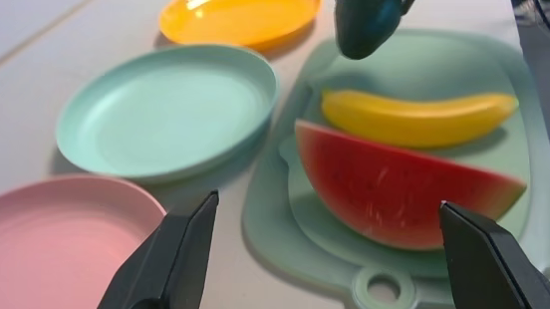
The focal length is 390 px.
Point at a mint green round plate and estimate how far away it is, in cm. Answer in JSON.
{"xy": [166, 115], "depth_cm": 36.1}
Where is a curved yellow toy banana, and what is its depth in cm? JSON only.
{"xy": [377, 118], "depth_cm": 29.7}
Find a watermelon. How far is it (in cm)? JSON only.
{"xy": [388, 191], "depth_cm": 21.4}
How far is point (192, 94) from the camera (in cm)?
38.1
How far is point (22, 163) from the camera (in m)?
0.339
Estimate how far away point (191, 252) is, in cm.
9.9
